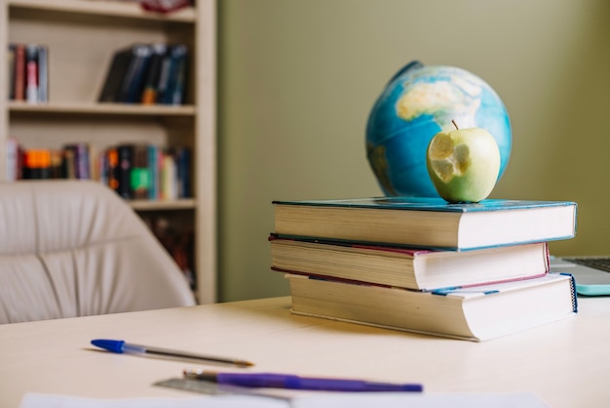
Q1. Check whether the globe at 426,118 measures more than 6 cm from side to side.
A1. yes

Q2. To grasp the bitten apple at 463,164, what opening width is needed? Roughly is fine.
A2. about 7 cm

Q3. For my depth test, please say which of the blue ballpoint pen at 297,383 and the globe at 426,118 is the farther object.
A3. the globe

